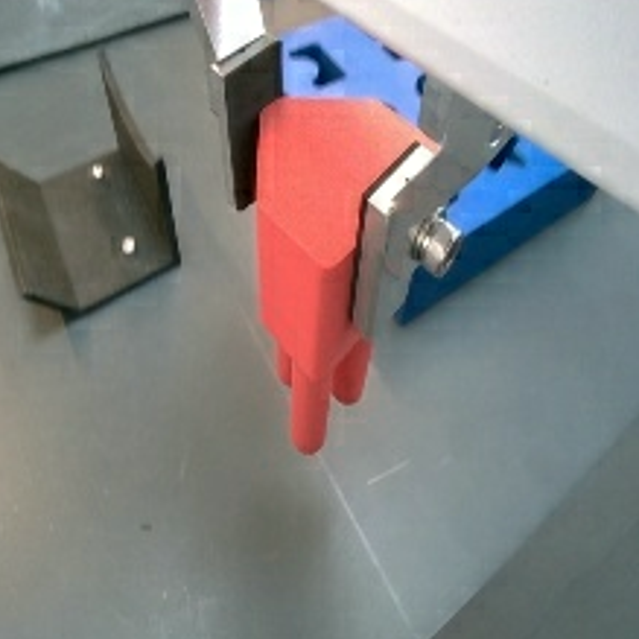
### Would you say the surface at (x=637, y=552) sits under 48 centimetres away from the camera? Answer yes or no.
Yes

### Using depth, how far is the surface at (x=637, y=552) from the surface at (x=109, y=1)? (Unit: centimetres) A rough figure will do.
57 centimetres

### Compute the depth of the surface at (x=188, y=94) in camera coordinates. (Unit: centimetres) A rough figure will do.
45 centimetres

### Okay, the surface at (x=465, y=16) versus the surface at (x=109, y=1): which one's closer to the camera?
The surface at (x=465, y=16)

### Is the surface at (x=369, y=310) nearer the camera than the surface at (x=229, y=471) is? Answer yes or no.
Yes

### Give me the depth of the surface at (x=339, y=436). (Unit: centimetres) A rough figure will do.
29 centimetres

